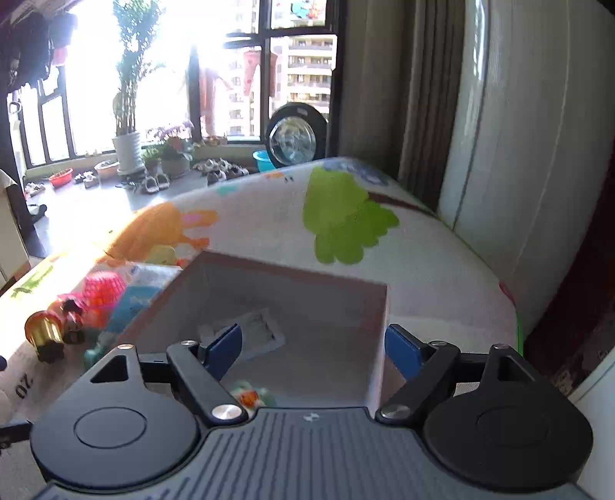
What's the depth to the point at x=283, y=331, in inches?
10.9 inches
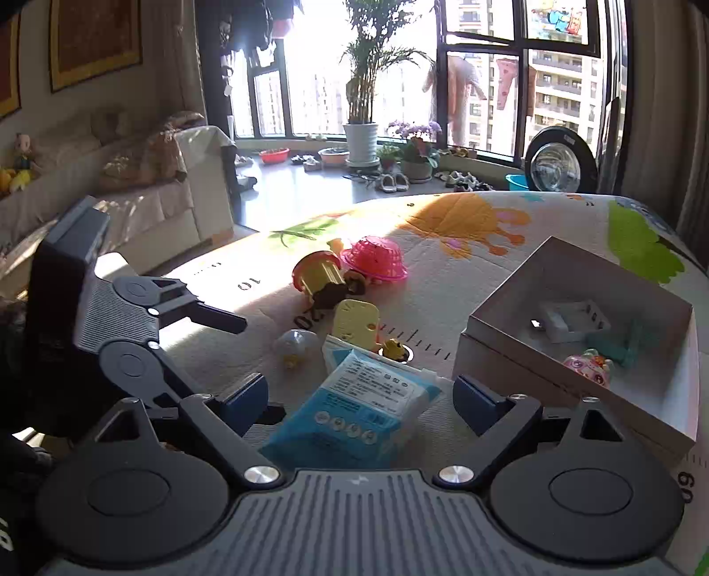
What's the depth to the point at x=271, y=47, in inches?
110.1 inches
